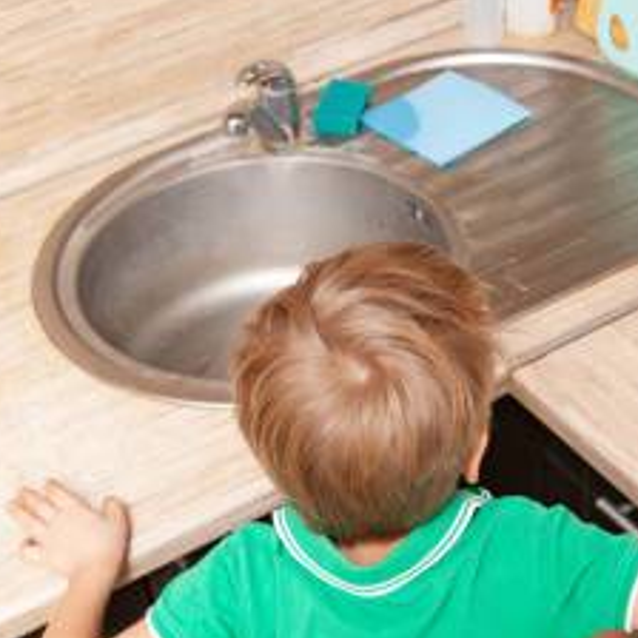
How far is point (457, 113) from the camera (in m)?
1.587
